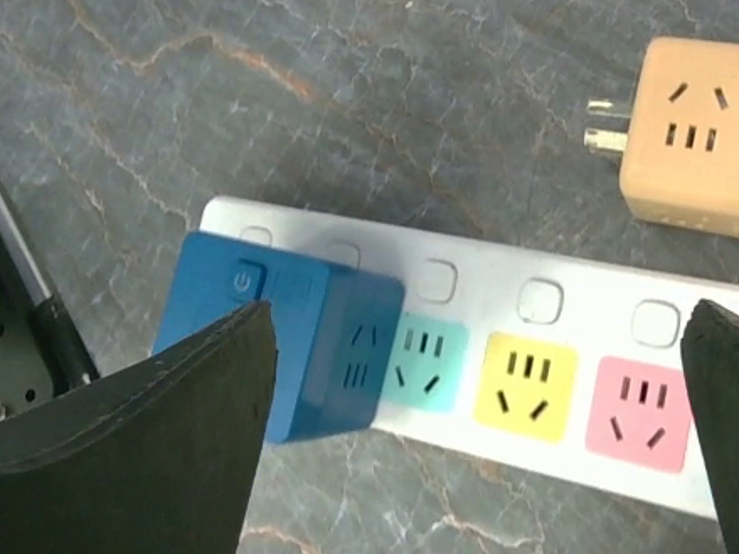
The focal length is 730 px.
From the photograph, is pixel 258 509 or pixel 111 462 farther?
pixel 258 509

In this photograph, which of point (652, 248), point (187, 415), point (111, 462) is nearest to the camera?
point (111, 462)

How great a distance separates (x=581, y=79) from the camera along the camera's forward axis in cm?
29.4

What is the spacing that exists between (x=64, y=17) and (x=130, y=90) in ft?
0.23

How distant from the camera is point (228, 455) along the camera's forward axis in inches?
5.04

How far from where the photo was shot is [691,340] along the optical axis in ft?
0.45

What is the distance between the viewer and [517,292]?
0.27 m

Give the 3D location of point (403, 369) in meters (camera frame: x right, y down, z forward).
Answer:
(0.014, 0.035, 0.281)

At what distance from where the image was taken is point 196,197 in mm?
371

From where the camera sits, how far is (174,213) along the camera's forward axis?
14.79 inches

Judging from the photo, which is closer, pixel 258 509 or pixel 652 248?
pixel 652 248

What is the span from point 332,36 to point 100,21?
14.4 centimetres

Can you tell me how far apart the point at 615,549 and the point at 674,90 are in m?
0.17

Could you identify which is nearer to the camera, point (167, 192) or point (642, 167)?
point (642, 167)

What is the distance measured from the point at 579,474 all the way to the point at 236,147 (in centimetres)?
22.3

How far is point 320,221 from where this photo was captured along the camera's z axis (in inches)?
12.02

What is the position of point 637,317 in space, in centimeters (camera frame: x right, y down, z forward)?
(9.4, 1.4, 24.5)

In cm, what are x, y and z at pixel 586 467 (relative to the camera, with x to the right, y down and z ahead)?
(7.6, 6.6, 24.8)

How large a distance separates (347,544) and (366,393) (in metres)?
0.08

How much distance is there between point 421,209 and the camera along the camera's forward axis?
0.32m

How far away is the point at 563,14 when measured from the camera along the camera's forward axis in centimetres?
30.1

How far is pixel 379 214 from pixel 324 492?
122 mm

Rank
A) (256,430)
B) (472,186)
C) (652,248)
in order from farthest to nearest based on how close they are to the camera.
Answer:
(472,186)
(652,248)
(256,430)
